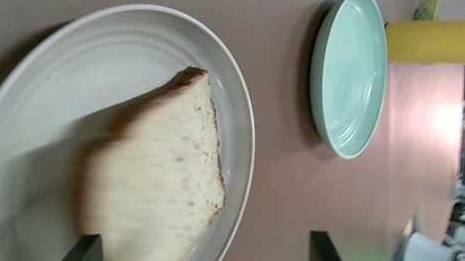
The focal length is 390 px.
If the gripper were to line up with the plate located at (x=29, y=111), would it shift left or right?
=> In the photo, the plate is found to the left of the gripper.
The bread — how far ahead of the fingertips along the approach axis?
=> For the fingertips to be even with the bread, the arm must advance 2.3 cm.
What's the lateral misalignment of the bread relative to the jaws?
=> The side-to-side move that centers the gripper on the bread is 2.7 cm left.
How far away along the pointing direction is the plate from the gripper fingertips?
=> The approach-axis offset between the TCP and the plate is 3.1 cm.
